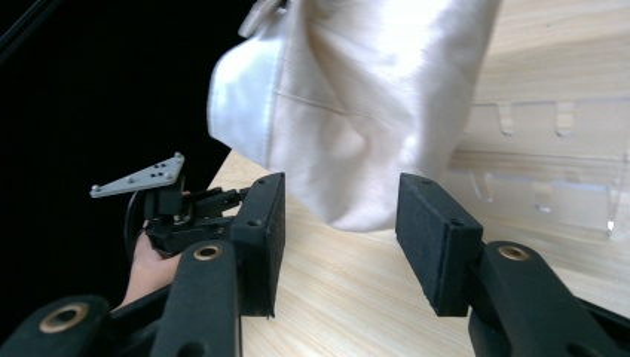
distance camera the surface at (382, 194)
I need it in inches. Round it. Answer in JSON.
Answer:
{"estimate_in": 7}
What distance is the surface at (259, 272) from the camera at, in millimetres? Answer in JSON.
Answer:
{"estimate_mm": 75}
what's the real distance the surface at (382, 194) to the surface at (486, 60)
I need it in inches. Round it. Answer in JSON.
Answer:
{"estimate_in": 11}
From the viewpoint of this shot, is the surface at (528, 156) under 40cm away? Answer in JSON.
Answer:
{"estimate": true}
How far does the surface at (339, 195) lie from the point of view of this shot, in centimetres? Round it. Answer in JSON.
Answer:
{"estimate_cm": 19}
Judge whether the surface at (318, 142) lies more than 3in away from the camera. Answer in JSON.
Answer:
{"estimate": true}
